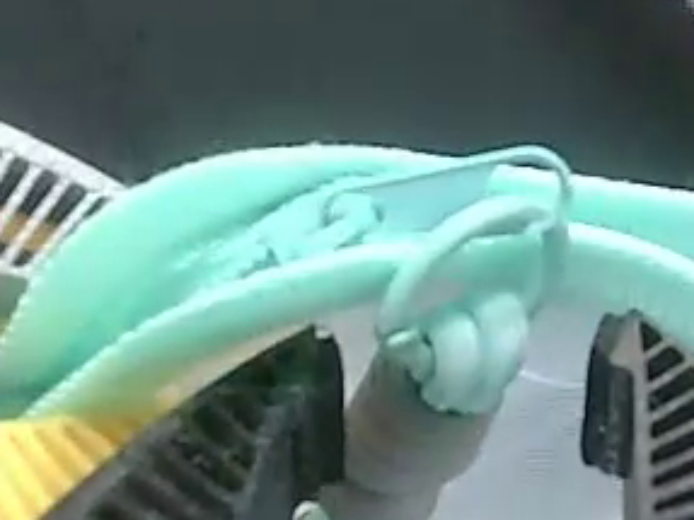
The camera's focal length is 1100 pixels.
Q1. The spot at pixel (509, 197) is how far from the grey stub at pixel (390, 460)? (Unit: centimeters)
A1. 3.6 cm.

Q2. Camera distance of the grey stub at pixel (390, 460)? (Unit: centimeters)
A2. 13.6 cm.

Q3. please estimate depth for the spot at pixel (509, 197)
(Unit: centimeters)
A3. 12.6 cm.

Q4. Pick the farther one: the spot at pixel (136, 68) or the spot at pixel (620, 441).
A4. The spot at pixel (136, 68).

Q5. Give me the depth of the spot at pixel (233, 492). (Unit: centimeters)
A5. 10.3 cm.

